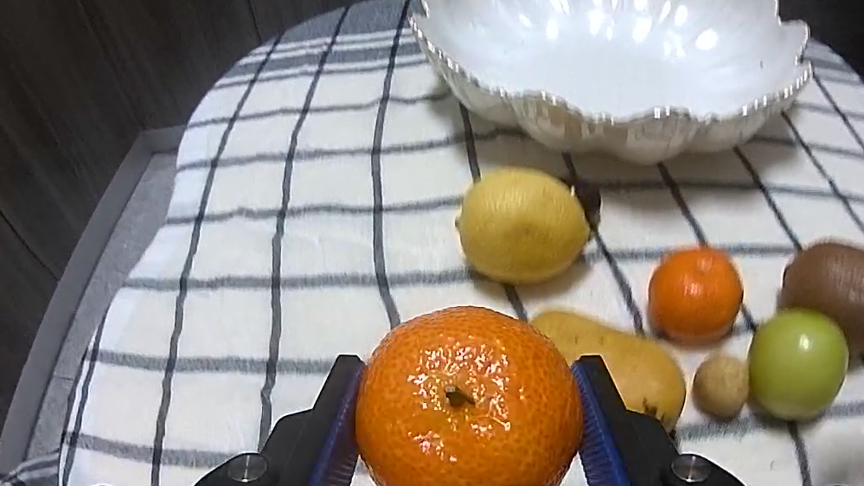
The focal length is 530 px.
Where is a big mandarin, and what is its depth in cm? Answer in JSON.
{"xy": [466, 408], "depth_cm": 9.0}
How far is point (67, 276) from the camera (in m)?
0.835
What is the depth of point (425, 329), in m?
0.103
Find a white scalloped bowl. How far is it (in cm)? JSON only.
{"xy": [639, 53], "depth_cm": 40.4}
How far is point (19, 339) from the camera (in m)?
0.680
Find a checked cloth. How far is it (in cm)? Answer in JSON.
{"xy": [327, 163], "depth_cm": 34.4}
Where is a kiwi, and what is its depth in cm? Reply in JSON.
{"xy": [836, 279], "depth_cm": 20.5}
